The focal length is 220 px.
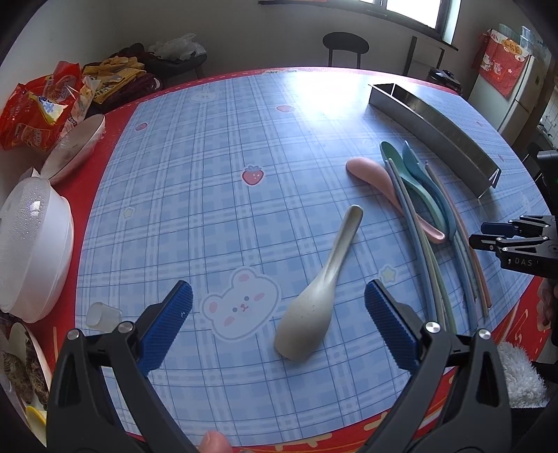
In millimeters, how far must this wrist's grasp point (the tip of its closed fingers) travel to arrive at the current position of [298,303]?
39

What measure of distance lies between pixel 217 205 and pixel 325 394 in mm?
206

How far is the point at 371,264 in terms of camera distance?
0.608 feet

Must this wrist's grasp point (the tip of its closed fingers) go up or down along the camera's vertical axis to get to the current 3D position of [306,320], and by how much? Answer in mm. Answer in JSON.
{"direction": "down", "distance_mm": 36}

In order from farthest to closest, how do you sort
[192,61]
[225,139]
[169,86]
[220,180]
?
[169,86], [192,61], [225,139], [220,180]

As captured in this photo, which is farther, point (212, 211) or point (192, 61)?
point (192, 61)

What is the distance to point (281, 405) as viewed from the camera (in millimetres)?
123

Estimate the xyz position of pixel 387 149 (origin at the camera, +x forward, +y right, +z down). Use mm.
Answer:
(241, 141, -96)

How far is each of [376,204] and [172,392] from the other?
0.275 m

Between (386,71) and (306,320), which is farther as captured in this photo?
(386,71)

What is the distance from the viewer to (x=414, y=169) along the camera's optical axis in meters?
0.225

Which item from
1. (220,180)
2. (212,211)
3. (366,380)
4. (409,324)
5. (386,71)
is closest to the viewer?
(409,324)

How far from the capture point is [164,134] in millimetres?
292

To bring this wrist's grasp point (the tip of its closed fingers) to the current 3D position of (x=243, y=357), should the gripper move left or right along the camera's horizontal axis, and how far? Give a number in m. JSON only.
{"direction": "left", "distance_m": 0.028}

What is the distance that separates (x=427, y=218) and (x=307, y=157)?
165 millimetres

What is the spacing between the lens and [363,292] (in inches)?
6.77

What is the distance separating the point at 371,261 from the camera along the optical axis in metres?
0.187

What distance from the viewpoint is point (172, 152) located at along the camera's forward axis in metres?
0.267

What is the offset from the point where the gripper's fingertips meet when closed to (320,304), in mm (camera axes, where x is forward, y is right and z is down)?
(22, 32, 26)

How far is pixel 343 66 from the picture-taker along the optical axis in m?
1.008

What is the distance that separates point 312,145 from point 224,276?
19.5 centimetres

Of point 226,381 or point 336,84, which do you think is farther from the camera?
point 336,84

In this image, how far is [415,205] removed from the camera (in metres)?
0.220

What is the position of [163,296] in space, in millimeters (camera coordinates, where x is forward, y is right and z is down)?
(169, -106, 66)

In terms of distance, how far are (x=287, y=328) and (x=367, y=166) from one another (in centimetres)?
19.0

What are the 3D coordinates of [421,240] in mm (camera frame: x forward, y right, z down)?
(181, 143, 17)

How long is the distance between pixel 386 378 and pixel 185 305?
16.9cm
